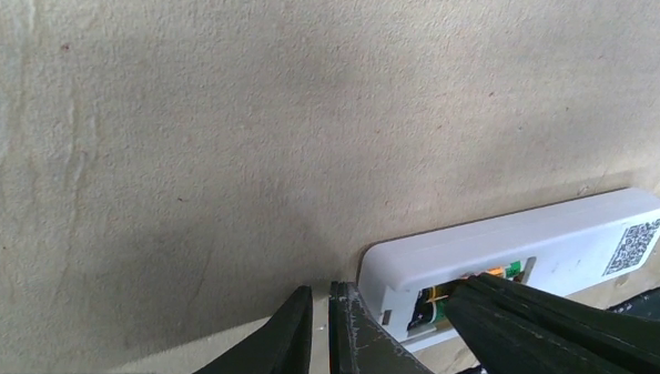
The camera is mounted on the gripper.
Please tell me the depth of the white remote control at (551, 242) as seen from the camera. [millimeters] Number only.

165

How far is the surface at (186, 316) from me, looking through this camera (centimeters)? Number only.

13.2

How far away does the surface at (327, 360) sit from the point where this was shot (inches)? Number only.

6.8

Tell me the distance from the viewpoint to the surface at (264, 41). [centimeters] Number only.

10.5

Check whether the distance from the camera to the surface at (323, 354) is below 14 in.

yes

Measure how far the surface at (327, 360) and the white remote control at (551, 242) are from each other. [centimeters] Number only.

9.1

